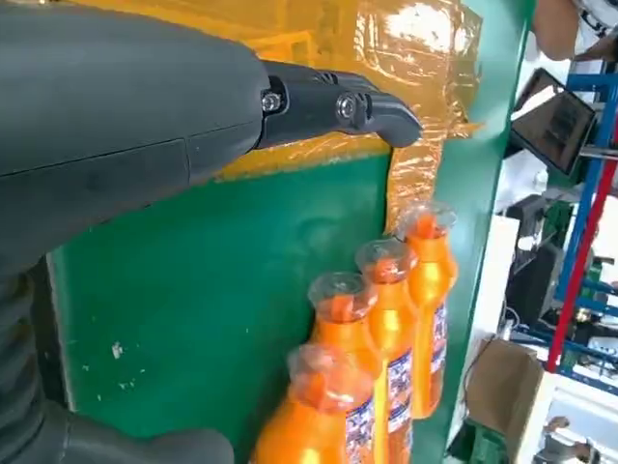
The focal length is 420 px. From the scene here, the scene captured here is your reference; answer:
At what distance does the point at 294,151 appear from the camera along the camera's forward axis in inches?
13.08

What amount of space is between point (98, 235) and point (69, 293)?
33 millimetres

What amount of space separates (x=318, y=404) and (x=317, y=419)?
1.5cm

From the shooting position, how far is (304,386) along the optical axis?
337 mm

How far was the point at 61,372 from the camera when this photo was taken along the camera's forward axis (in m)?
0.22

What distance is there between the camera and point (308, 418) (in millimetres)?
339

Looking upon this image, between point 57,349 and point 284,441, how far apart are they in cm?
19.9

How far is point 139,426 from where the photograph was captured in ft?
0.87

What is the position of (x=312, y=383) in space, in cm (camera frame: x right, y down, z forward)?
(0.3, 12.3, 33.5)

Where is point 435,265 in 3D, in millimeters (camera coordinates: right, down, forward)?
(141, 37, 457)

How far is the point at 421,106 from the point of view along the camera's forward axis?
0.48 meters

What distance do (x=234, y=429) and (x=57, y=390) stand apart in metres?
0.16

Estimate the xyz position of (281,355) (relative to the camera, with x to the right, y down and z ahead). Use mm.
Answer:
(-25, 112, 375)

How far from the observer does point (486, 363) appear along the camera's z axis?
0.99 m

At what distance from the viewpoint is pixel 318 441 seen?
0.34 m

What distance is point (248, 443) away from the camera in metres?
0.36

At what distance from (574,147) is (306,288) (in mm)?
702
